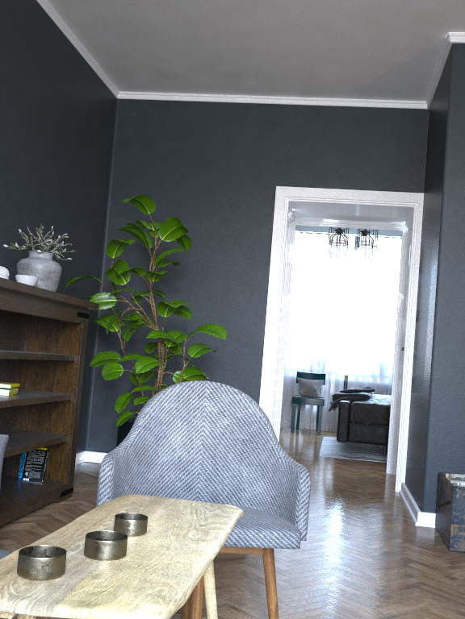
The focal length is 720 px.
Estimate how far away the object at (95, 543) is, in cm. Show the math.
Endpoints: (16, 572), (147, 524)
Physical size ≈ 23.9 cm
Size in the image = sqrt((147 - 16)^2 + (572 - 524)^2) = 140 px
Depth = focal length * physical size / size in the image = 720 * 23.9 / 140 = 122.9 cm
